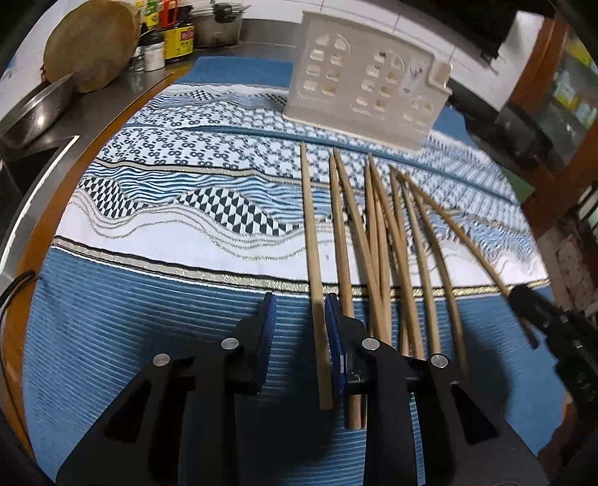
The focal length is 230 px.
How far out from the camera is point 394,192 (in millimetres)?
218

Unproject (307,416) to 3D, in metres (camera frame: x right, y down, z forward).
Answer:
(0.004, 0.101, 0.105)

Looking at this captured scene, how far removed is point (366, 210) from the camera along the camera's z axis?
0.199 meters

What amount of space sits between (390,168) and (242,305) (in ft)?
0.711

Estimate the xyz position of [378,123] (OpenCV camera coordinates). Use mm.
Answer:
(93, -143, 244)

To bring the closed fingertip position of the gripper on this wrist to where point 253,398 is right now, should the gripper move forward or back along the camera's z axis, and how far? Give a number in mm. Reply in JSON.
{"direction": "back", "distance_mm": 24}

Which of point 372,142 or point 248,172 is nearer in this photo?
point 248,172

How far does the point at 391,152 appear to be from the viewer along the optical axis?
0.262m

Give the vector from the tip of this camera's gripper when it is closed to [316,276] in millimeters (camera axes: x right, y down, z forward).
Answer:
(10, -11, 23)

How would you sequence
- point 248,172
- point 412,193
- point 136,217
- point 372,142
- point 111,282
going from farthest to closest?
1. point 372,142
2. point 412,193
3. point 248,172
4. point 136,217
5. point 111,282

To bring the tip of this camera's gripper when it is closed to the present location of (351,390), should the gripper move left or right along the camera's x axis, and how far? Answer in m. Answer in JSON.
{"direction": "right", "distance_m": 0.017}

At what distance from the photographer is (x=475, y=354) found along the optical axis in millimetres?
140

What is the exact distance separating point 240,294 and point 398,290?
114 mm

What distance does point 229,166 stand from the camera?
195 mm

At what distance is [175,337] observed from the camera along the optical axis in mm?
115

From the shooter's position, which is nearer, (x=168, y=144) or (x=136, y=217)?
(x=136, y=217)

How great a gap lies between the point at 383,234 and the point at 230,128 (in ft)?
0.631

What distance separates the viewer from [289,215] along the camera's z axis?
179mm

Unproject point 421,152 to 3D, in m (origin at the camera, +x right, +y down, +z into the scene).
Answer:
(0.176, -0.131, 0.287)

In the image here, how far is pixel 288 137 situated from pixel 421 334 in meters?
0.226

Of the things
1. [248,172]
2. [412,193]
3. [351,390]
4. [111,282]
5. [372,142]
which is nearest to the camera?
[351,390]

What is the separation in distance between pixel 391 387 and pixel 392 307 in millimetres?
104

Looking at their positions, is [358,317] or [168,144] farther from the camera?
[168,144]

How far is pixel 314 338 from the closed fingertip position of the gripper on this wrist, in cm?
2.6

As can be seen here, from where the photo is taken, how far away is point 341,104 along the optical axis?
0.230 m

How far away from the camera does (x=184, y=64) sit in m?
0.430

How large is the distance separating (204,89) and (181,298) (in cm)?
33.1
